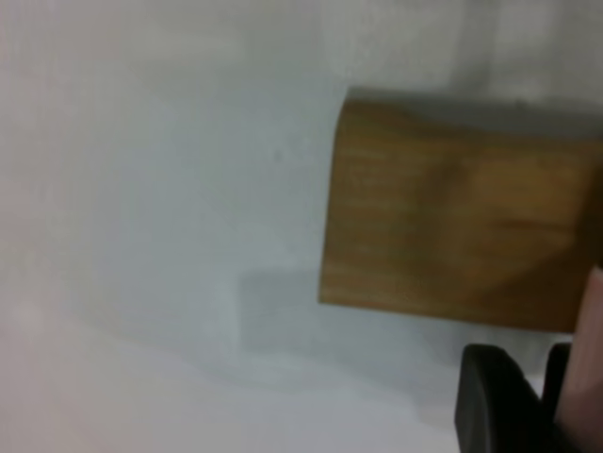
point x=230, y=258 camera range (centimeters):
14.4
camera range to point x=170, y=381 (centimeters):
16.2
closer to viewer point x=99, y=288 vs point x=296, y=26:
point x=296, y=26
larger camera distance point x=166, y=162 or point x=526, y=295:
point x=166, y=162
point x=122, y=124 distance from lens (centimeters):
13.4
